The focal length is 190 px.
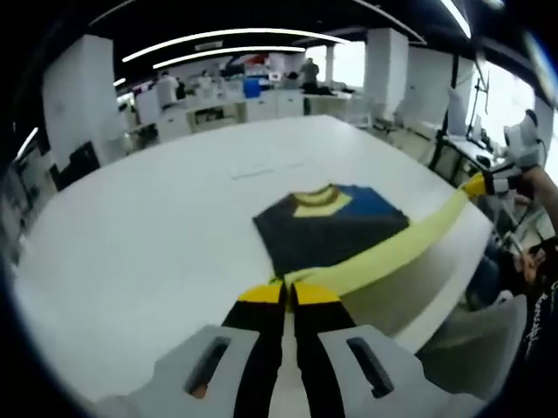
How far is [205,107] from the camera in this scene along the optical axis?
6.101 feet

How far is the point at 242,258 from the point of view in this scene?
317mm

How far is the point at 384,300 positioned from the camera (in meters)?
0.242

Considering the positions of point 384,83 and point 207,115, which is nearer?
point 384,83

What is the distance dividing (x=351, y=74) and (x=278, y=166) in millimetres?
5220

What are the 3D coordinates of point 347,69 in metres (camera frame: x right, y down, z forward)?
(1.754, -3.862, 4.013)

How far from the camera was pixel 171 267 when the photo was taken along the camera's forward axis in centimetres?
29.0

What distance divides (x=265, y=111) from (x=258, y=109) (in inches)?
3.87

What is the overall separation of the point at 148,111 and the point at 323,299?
8.271 feet

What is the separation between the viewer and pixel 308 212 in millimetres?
403

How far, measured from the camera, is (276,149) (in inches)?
27.03

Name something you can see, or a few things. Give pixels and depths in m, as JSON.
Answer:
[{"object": "white table", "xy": [130, 235], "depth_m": 0.342}]

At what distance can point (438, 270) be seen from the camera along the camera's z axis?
0.264 metres

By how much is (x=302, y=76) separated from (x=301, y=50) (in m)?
2.446

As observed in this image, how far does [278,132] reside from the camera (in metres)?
0.850

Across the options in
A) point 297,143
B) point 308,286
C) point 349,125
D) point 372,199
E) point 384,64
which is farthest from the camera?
point 384,64

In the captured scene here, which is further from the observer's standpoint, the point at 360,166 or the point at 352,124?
the point at 352,124

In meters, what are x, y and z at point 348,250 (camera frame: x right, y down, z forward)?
(0.116, 0.084, 0.323)
